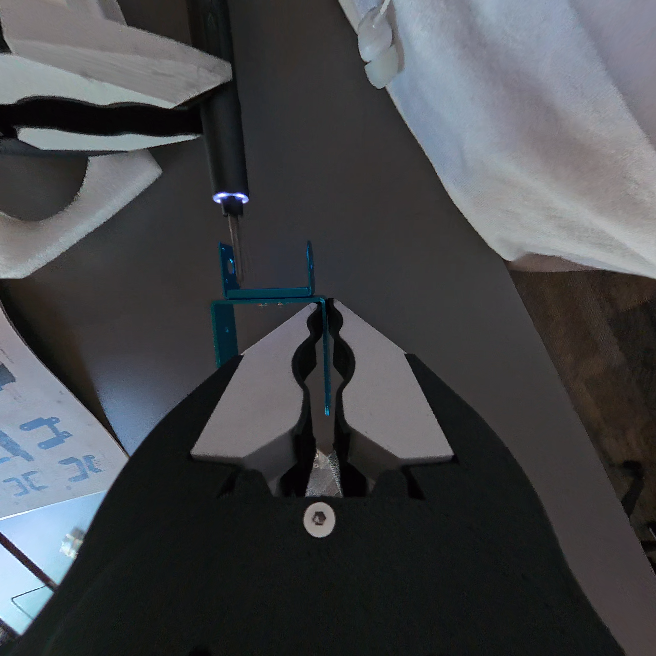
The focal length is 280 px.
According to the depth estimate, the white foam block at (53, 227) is eighteen centimetres from the camera.
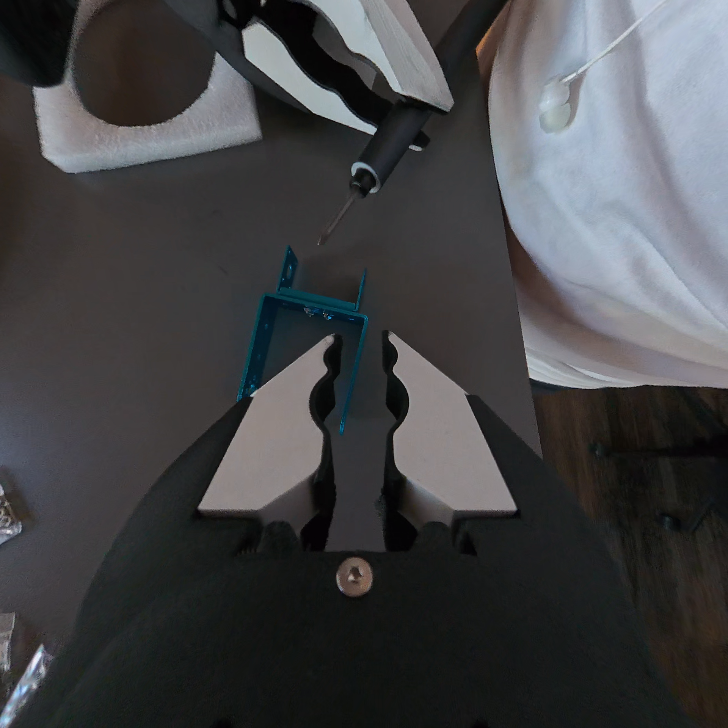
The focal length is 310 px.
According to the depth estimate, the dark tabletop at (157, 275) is eighteen centimetres from the camera.
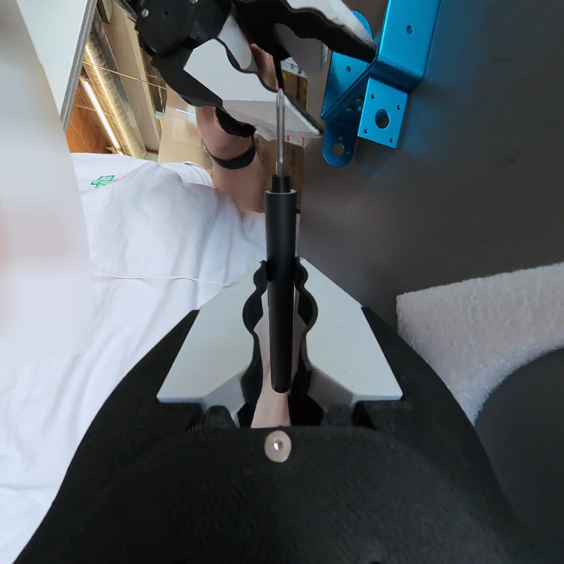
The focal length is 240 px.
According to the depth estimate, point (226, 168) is thirty-one centimetres from the camera.
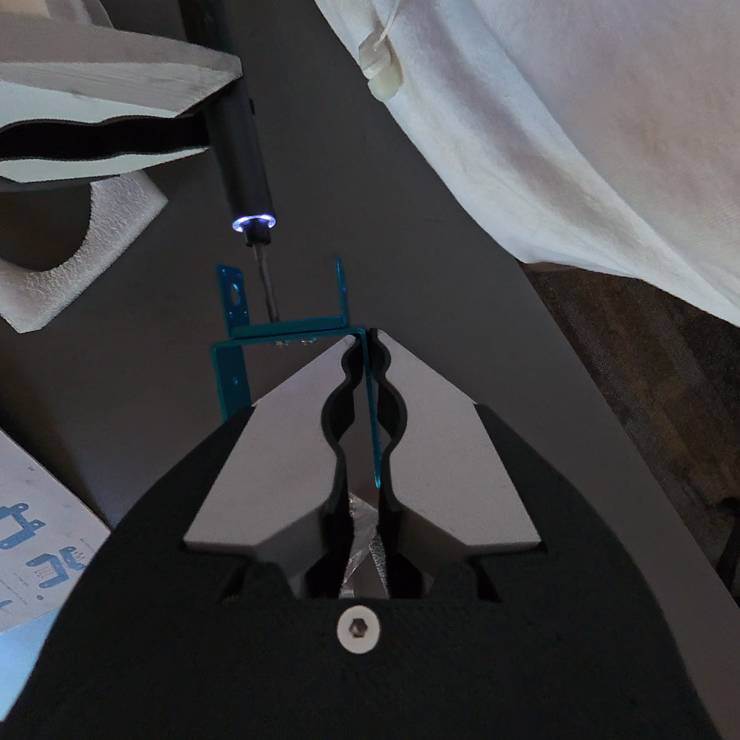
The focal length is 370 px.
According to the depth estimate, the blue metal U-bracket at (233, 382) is fourteen centimetres from the camera.
